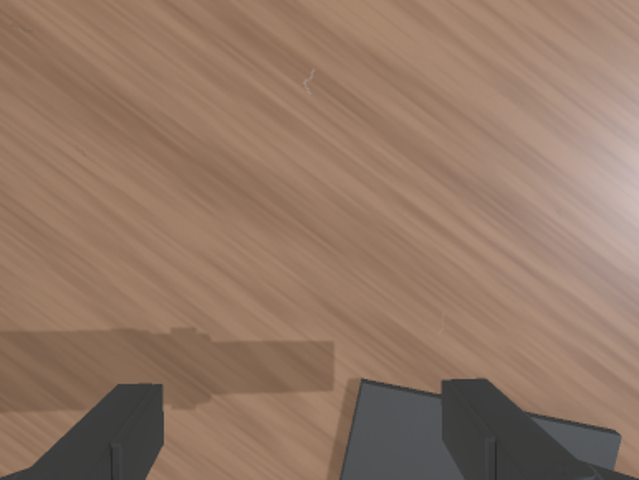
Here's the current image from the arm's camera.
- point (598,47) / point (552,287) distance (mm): 68
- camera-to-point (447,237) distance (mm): 173
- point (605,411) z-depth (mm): 180
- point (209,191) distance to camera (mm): 169
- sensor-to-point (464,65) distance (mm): 168
